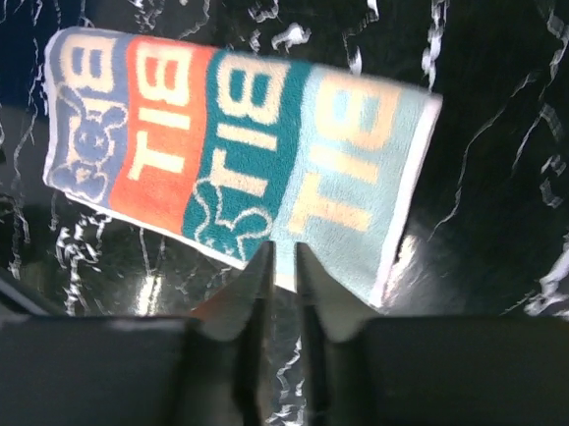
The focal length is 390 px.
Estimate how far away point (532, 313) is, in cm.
20.2
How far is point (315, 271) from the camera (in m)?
0.112
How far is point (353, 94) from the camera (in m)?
0.198
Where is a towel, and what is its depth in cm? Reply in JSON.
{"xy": [224, 151], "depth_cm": 23.2}
